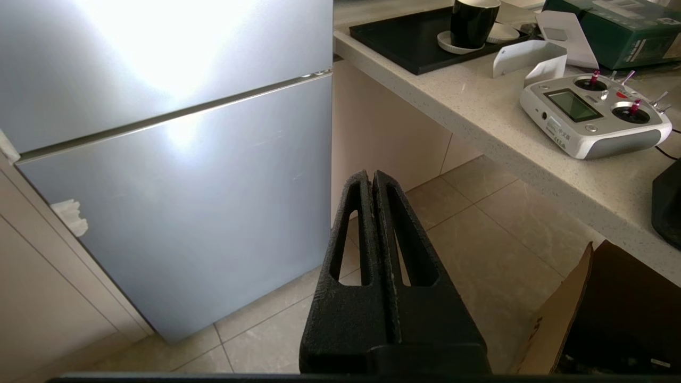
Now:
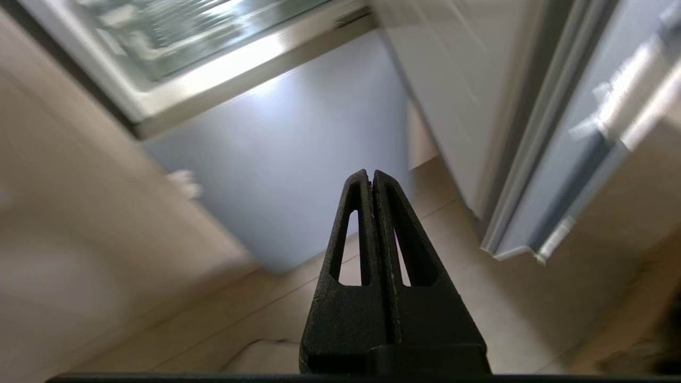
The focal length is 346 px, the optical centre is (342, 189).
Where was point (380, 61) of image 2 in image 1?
[305, 114]
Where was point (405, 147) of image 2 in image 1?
[325, 202]
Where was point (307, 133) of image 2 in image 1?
[225, 176]
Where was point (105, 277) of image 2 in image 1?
out of view
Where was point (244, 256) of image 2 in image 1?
[131, 319]
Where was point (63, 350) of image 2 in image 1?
out of view
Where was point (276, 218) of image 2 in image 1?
[180, 270]
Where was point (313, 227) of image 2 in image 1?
[223, 284]
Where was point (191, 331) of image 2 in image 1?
out of view
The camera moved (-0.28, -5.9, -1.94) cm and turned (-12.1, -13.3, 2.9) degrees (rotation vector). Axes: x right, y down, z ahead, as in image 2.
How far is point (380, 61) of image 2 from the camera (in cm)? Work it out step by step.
Same point in image 1: (305, 114)
Lens distortion: small
With the camera's turn undone = (305, 114) rotated by (12.1, 13.3, -2.9) degrees = (380, 32)
Parallax in y = 32 - 61 = -29 px
Pixels from centre = 32 - 189 = -157 px
Depth = (focal length * move down - pixels from centre * move ahead) / parallax = (346 * (-5.9) - (-157) * (-1.94)) / (-29) = (-2041.4 - 304.58) / (-29) = -2345.98 / (-29) = 80.9 cm
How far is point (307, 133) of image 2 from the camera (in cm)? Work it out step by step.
Same point in image 1: (225, 176)
Lens distortion: small
With the camera's turn undone = (225, 176) rotated by (12.1, 13.3, -2.9) degrees = (305, 107)
Parallax in y = 107 - 133 = -26 px
Pixels from centre = 107 - 189 = -82 px
Depth = (focal length * move down - pixels from centre * move ahead) / parallax = (346 * (-5.9) - (-82) * (-1.94)) / (-26) = (-2041.4 - 159.08) / (-26) = -2200.48 / (-26) = 84.6 cm
